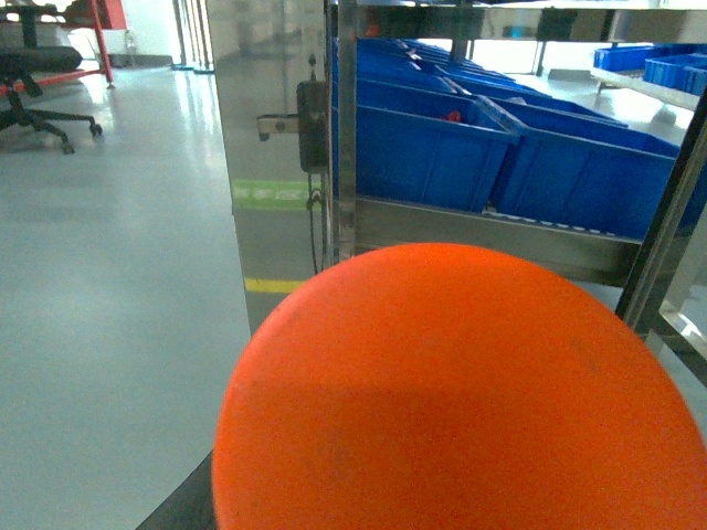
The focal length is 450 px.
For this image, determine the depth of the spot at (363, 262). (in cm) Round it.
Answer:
8 cm
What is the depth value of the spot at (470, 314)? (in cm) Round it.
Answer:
7 cm
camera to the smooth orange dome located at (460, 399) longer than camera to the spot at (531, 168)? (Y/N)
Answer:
N
